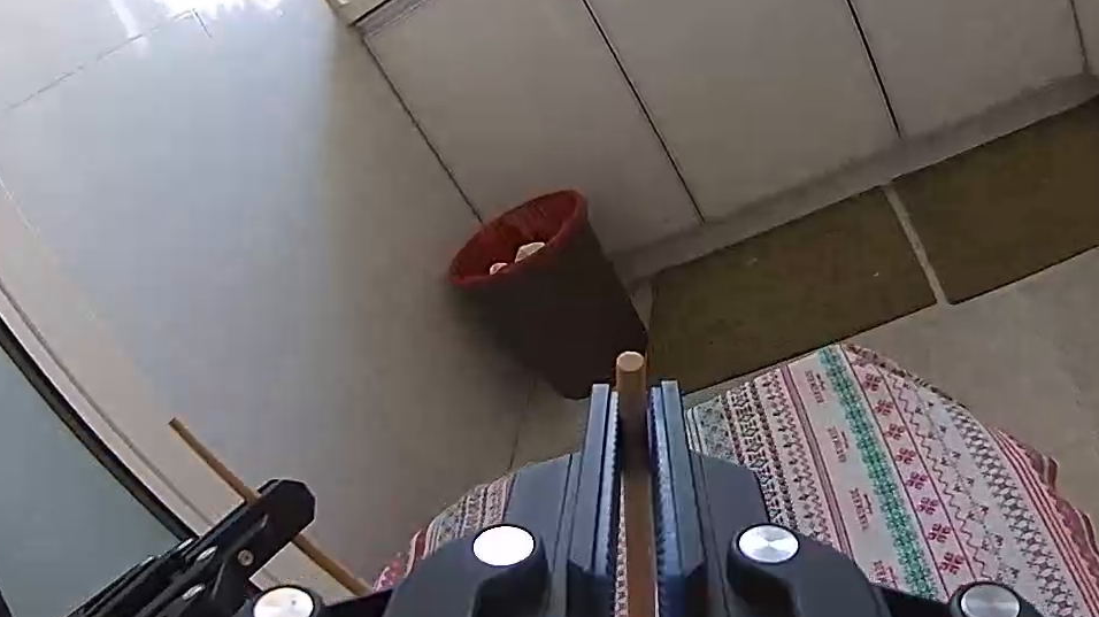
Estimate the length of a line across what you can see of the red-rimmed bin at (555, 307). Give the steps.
Real span ~ 23.0 cm
Opposite edges: (500, 340), (605, 254)
Apparent span = sqrt((605 - 500)**2 + (340 - 254)**2) = 136 px
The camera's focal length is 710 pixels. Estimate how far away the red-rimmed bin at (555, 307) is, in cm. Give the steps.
Depth = focal length * real span / apparent span = 710 * 23.0 / 136 = 120.1 cm
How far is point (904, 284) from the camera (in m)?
1.06
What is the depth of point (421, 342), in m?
1.06
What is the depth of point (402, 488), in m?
0.89
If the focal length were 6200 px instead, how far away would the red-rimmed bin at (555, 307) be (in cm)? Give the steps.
Depth = focal length * real span / apparent span = 6200 * 23.0 / 136 = 1048.5 cm
